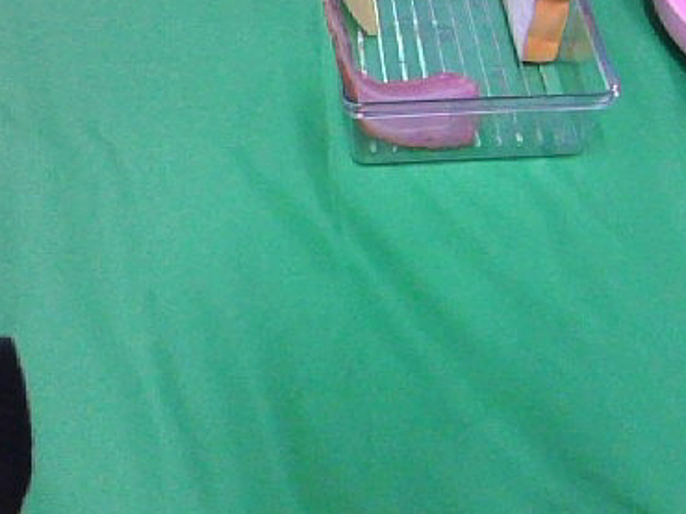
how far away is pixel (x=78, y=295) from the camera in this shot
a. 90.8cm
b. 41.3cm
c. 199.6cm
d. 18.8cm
b. 41.3cm
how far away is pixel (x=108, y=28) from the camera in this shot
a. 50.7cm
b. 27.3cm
a. 50.7cm
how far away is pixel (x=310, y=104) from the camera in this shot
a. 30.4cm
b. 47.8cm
b. 47.8cm
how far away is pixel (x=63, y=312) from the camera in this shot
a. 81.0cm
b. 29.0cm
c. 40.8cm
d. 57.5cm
c. 40.8cm
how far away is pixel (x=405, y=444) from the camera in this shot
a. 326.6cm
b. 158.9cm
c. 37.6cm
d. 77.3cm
c. 37.6cm
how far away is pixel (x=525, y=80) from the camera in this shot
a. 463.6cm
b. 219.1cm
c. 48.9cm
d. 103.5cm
c. 48.9cm
